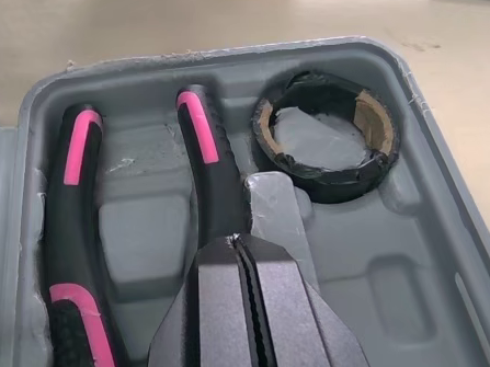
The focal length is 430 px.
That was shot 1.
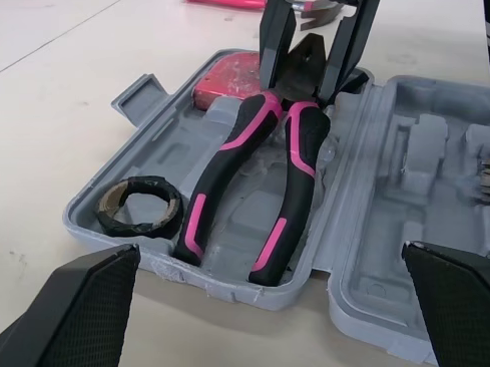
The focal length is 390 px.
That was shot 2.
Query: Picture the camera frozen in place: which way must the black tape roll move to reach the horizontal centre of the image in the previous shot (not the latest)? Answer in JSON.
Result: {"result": "left"}
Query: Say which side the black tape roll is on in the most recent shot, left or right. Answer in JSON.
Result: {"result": "left"}
